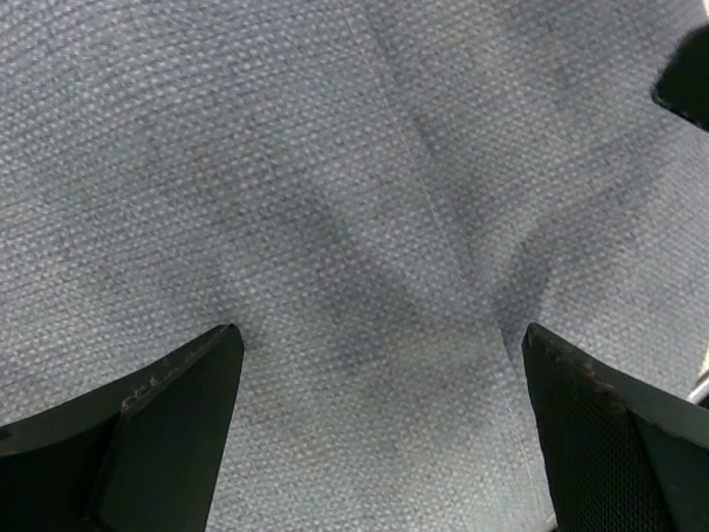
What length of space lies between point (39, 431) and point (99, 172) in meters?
0.09

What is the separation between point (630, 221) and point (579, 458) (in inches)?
3.61

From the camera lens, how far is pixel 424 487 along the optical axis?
0.17 m

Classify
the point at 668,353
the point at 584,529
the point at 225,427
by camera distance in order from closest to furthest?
the point at 584,529, the point at 225,427, the point at 668,353

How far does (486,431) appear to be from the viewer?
16.8cm

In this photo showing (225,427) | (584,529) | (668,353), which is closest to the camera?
(584,529)

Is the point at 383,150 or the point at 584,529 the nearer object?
the point at 584,529

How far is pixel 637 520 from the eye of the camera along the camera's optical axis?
0.08 meters

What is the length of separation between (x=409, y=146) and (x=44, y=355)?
0.12m

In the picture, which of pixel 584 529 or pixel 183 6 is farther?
pixel 183 6

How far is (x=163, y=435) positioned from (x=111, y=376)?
7.5 cm

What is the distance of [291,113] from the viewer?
0.15 m

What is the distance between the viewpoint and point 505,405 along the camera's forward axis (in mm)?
168

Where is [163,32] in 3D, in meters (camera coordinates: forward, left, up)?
(0.140, 0.049, 0.060)

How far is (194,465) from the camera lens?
116 millimetres

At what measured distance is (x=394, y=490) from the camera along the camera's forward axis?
17.0cm

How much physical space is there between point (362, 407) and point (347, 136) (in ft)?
0.27

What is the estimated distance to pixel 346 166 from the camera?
15.2 cm

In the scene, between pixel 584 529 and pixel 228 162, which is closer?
pixel 584 529

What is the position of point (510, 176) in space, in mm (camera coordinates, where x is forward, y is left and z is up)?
(164, -48, 28)

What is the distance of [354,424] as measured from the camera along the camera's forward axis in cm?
16.5

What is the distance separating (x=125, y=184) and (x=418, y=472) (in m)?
0.12

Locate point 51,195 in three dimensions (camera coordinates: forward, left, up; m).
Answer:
(0.150, 0.083, 0.019)
